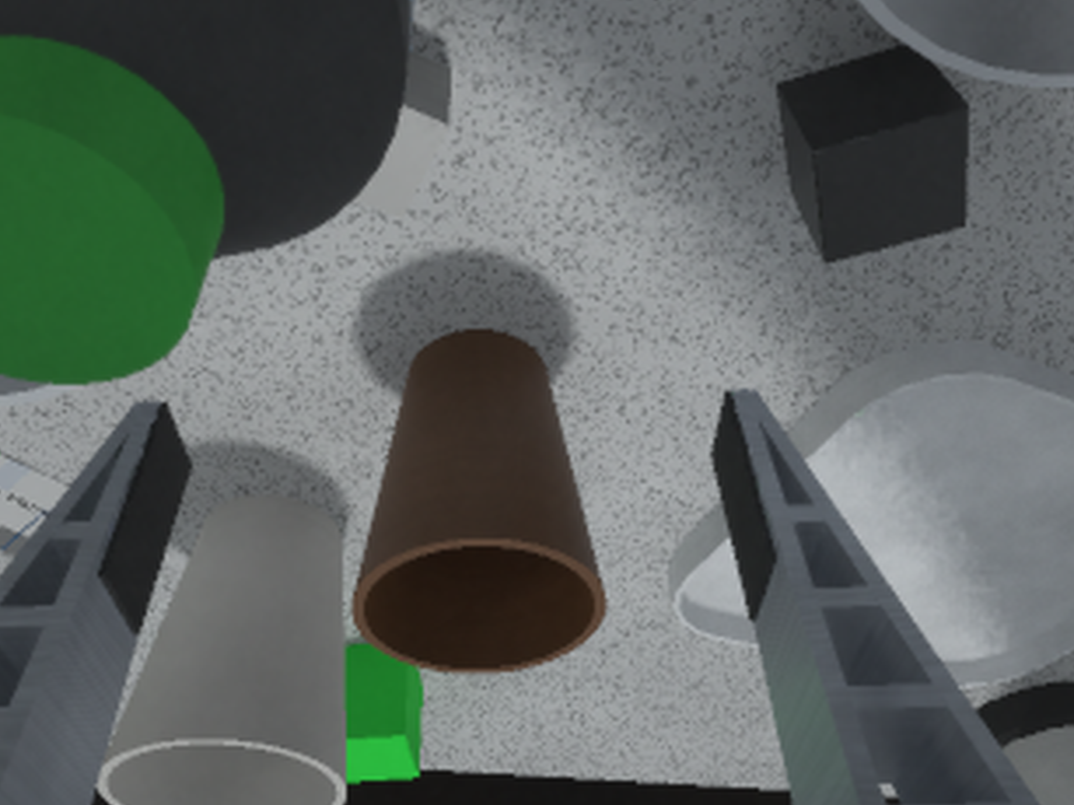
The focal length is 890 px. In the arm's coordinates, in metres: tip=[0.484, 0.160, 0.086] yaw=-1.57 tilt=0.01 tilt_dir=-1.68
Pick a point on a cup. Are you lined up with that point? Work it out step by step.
Cup: at (477, 491)
Where the gripper would land: (456, 139)
Gap right in the image ≈ 0.003 m
Gap up in the image ≈ -0.057 m
Image right, in the arm's axes = (cos(yaw), sin(yaw)) = (cos(-1.57), sin(-1.57)) = (0.001, -1.000)
Image up, in the arm's axes = (-sin(yaw), cos(yaw)) = (1.000, 0.001)
Move = gap right × image right + gap up × image up = 0.003 × (0.001, -1.000) + (-0.057) × (1.000, 0.001) = (-0.057, -0.003) m
Target = tip + move = (0.484, 0.160) + (-0.057, -0.003) = (0.427, 0.157) m
Length of the move = √((-0.057)² + (-0.003)²) = 0.057 m
Lined up (within 0.02 m)? 0.057 ≥ 0.02, so no
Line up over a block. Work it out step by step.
Block: at (383, 715)
Where the gripper would land: (456, 139)
Gap right in the image ≈ -0.045 m
Gap up in the image ≈ -0.252 m
Image right, in the arm's axes = (cos(yaw), sin(yaw)) = (cos(-1.57), sin(-1.57)) = (0.001, -1.000)
Image up, in the arm's axes = (-sin(yaw), cos(yaw)) = (1.000, 0.001)
Move = gap right × image right + gap up × image up = -0.045 × (0.001, -1.000) + (-0.252) × (1.000, 0.001) = (-0.252, 0.045) m
Target = tip + move = (0.484, 0.160) + (-0.252, 0.045) = (0.232, 0.205) m
Length of the move = √((-0.252)² + 0.045²) = 0.256 m
Already lined up (within 0.02 m)? 0.256 ≥ 0.02, so no
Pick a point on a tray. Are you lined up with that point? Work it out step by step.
Tray: at (1005, 505)
Where the gripper would land: (456, 139)
Gap right in the image ≈ 0.203 m
Gap up in the image ≈ -0.162 m
Image right, in the arm's axes = (cos(yaw), sin(yaw)) = (cos(-1.57), sin(-1.57)) = (0.001, -1.000)
Image up, in the arm's axes = (-sin(yaw), cos(yaw)) = (1.000, 0.001)
Move = gap right × image right + gap up × image up = 0.203 × (0.001, -1.000) + (-0.162) × (1.000, 0.001) = (-0.162, -0.203) m
Target = tip + move = (0.484, 0.160) + (-0.162, -0.203) = (0.322, -0.043) m
Length of the move = √((-0.162)² + (-0.203)²) = 0.260 m
Lined up (within 0.02 m)? 0.260 ≥ 0.02, so no
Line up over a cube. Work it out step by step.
Cube: at (876, 152)
Where the gripper would land: (456, 139)
Gap right in the image ≈ 0.095 m
Gap up in the image ≈ 0.013 m
Image right, in the arm's axes = (cos(yaw), sin(yaw)) = (cos(-1.57), sin(-1.57)) = (0.001, -1.000)
Image up, in the arm's axes = (-sin(yaw), cos(yaw)) = (1.000, 0.001)
Move = gap right × image right + gap up × image up = 0.095 × (0.001, -1.000) + 0.013 × (1.000, 0.001) = (0.013, -0.095) m
Target = tip + move = (0.484, 0.160) + (0.013, -0.095) = (0.497, 0.065) m
Length of the move = √(0.013² + (-0.095)²) = 0.096 m
Already lined up (within 0.02 m)? 0.096 ≥ 0.02, so no
